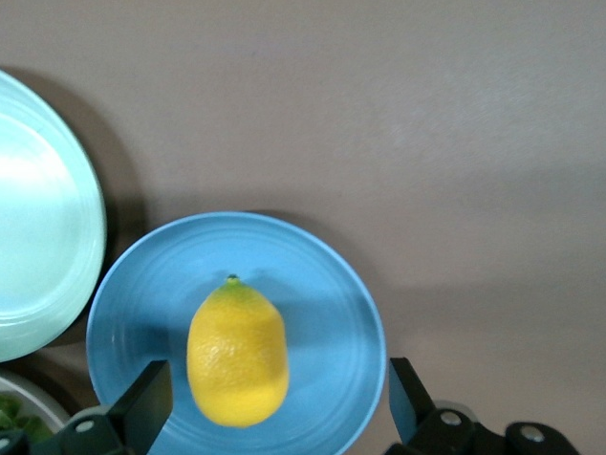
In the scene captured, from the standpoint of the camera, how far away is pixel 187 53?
23.6 centimetres

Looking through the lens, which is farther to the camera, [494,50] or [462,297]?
[462,297]

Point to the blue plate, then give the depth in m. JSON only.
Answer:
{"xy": [322, 304], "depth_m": 0.245}

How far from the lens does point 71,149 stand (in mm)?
231

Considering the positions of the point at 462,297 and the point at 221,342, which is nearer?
the point at 221,342

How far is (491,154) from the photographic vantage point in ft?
0.781

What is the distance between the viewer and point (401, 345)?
262 millimetres

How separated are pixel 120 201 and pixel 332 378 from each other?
18.9 cm

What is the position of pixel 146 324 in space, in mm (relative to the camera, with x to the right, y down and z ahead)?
(-107, 67, 253)

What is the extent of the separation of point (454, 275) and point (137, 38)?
261 millimetres

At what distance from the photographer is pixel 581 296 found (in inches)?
9.84

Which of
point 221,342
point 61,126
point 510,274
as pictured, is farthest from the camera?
point 510,274

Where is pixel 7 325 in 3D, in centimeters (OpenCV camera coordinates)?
(-20.4, 6.8, 25.4)

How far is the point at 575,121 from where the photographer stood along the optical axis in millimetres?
233

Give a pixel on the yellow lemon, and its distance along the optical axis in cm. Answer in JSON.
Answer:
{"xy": [237, 353], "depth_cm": 20.0}

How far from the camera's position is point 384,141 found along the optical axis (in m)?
0.240

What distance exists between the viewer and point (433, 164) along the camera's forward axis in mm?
241

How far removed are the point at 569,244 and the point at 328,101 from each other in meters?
0.187

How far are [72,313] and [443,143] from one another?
0.266 metres
